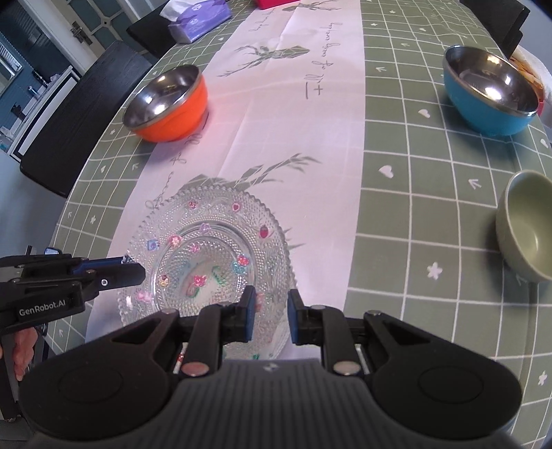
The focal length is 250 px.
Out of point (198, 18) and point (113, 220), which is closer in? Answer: point (113, 220)
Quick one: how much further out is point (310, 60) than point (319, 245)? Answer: 11.4 centimeters
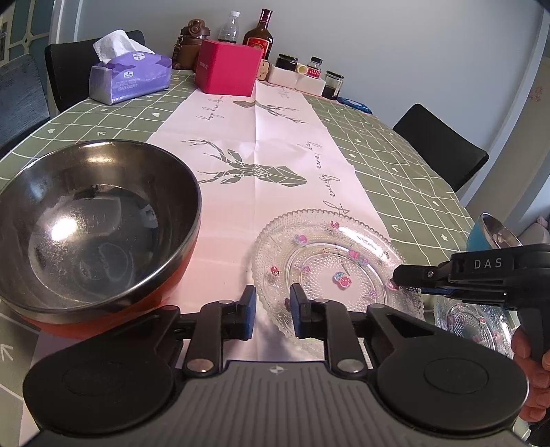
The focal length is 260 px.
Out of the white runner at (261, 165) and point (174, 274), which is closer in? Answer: point (174, 274)
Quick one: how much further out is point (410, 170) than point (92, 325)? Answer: 40.2 centimeters
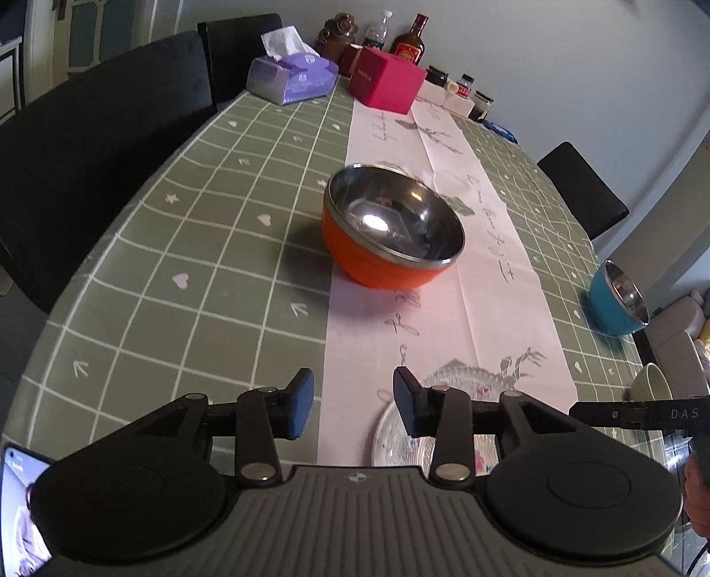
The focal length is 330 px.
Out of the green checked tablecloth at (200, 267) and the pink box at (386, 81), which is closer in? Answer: the green checked tablecloth
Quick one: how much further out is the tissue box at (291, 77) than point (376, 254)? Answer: 23.0 centimeters
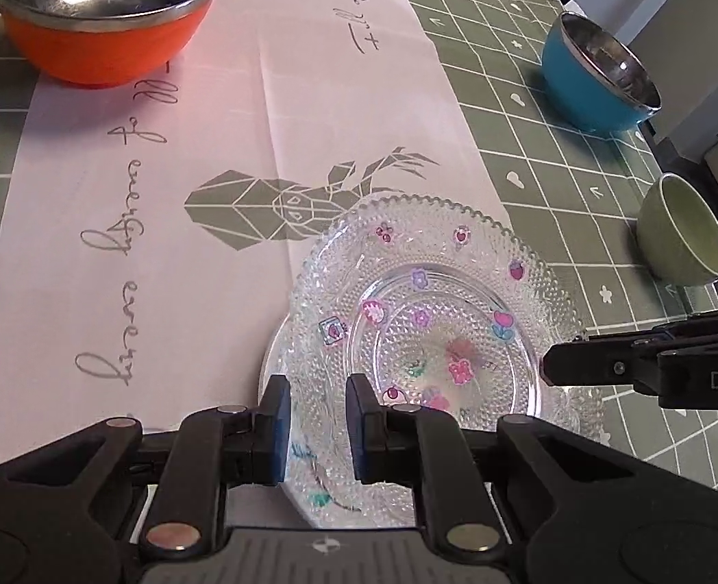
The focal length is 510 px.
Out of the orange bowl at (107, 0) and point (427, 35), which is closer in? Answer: the orange bowl at (107, 0)
